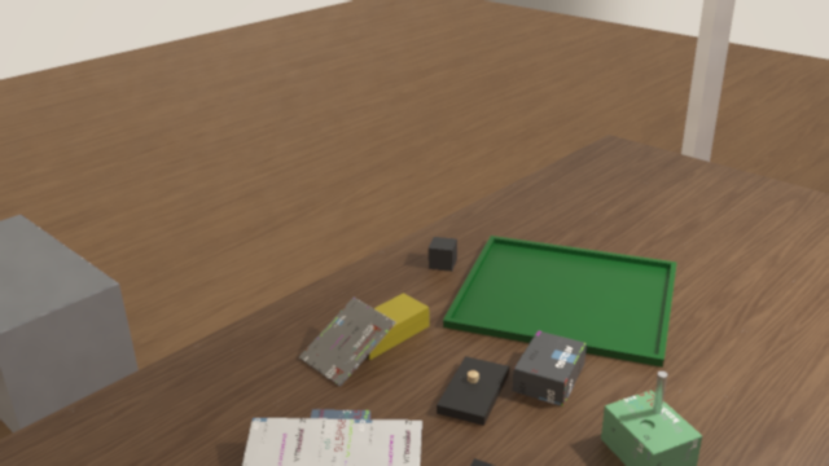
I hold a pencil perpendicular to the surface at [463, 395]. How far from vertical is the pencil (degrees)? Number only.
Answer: 0
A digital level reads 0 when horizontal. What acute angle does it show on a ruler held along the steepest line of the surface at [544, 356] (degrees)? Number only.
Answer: 0
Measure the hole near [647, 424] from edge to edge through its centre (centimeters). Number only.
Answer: 1.5
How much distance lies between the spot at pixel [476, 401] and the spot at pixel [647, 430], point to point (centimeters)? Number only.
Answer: 18.4
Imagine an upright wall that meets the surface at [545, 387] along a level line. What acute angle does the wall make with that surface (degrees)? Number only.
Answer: 0
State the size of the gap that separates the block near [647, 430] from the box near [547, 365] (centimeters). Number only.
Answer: 6.0
